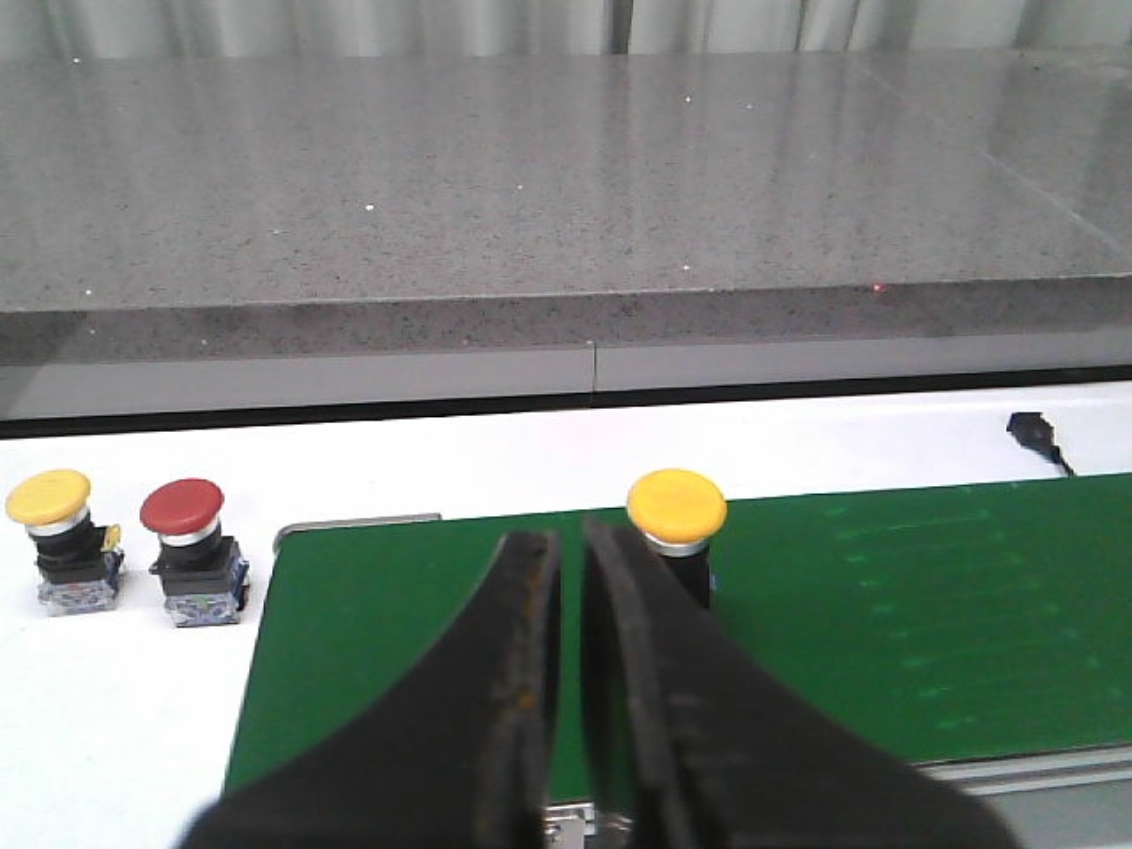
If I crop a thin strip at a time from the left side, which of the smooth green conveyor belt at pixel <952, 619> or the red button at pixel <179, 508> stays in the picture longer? the smooth green conveyor belt
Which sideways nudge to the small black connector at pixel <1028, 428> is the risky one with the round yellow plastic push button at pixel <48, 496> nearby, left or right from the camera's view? left
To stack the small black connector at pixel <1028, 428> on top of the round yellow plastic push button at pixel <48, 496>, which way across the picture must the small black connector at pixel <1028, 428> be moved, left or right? left
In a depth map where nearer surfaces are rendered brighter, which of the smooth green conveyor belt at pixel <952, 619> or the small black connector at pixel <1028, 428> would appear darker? the small black connector
